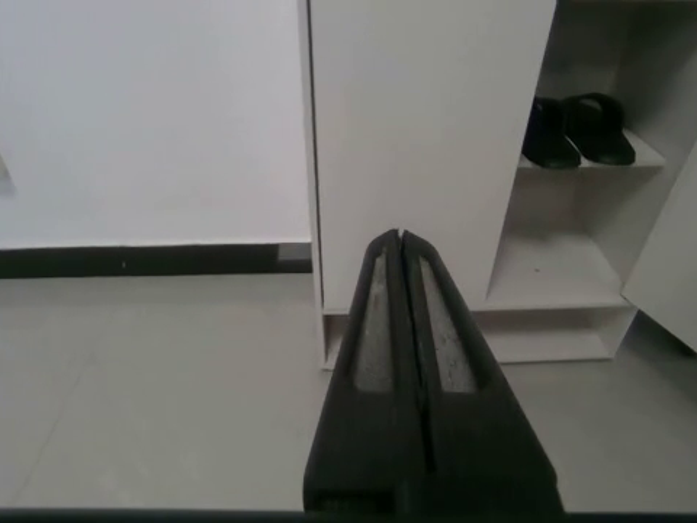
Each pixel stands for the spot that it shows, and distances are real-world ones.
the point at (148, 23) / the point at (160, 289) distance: 0.51 m
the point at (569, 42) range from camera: 0.80 m
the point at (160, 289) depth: 1.01 m
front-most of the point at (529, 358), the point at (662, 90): the point at (662, 90)
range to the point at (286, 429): 0.79 m
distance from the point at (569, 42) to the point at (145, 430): 0.97 m
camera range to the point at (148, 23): 0.76 m
